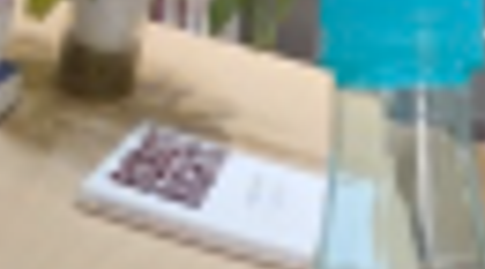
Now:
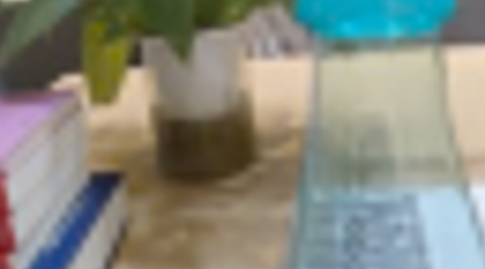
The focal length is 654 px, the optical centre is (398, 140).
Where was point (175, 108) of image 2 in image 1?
[81, 36]
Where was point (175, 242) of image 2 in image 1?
[42, 128]
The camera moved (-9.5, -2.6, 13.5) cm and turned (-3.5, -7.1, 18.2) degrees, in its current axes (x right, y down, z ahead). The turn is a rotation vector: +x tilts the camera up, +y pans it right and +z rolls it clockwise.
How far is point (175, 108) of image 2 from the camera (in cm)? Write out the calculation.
Match in image 1: (81, 36)
Lens distortion: too large to triangulate
Depth by eye ≈ 54.5 cm
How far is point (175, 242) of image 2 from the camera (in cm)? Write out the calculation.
Match in image 1: (42, 128)
Lens distortion: too large to triangulate
Depth by eye ≈ 46.1 cm
